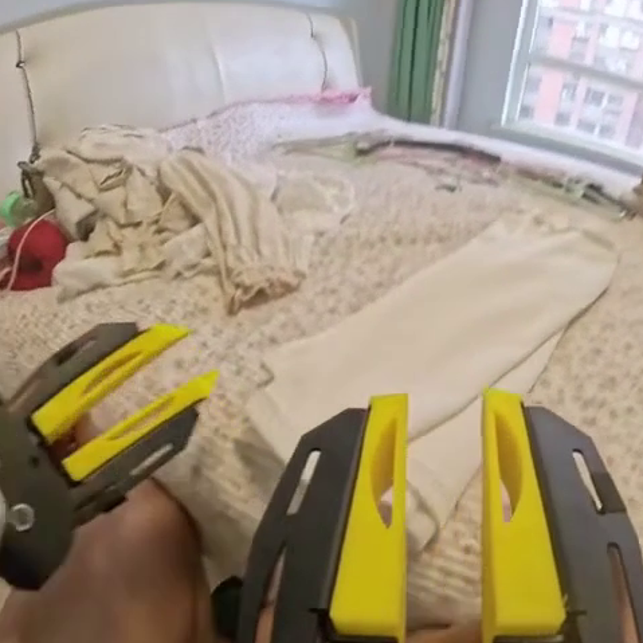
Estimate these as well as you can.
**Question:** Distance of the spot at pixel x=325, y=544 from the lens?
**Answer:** 6.8 centimeters

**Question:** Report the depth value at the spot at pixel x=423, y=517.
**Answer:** 21.8 centimeters

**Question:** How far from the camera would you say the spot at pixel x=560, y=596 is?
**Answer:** 4.4 centimeters

